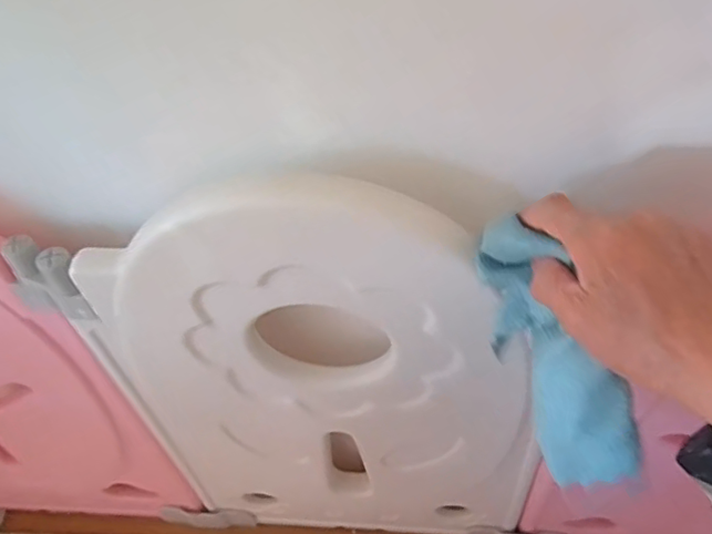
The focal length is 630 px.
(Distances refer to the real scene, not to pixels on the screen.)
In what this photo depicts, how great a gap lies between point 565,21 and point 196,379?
406 millimetres

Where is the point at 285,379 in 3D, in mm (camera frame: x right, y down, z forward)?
(-60, 97, 553)

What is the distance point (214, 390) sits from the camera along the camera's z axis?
0.566 metres

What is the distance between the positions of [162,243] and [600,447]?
293 millimetres

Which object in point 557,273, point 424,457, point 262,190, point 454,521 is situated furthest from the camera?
point 454,521

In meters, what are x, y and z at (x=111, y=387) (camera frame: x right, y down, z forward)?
(-0.225, 0.110, 0.600)

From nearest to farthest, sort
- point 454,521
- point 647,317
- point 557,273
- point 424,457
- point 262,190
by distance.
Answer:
1. point 647,317
2. point 557,273
3. point 262,190
4. point 424,457
5. point 454,521

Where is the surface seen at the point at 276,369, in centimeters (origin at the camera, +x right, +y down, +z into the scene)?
(-6.6, 8.6, 53.8)

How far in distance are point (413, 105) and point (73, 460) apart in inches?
23.53

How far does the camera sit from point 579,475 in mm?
352

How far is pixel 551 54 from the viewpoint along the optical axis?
0.407 m

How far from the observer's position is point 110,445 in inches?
28.07

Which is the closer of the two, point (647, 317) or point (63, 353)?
point (647, 317)

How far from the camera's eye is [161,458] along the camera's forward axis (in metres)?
0.708

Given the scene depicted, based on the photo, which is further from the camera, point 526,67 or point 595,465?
point 526,67

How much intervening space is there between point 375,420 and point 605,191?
11.87 inches

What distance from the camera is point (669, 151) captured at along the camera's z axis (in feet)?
1.293

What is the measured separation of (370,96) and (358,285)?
0.419 ft

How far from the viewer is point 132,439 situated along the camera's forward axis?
68.0 cm

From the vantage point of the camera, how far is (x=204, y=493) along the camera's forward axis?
2.595 ft

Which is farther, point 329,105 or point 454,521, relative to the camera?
point 454,521

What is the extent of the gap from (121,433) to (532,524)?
1.618 feet

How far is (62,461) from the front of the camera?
75.9 centimetres
